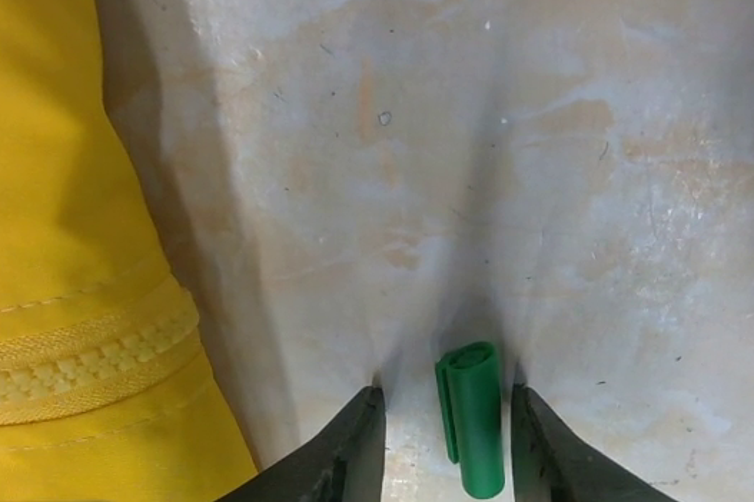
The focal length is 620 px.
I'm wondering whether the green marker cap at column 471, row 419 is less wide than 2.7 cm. yes
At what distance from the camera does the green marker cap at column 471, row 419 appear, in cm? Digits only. 14.2
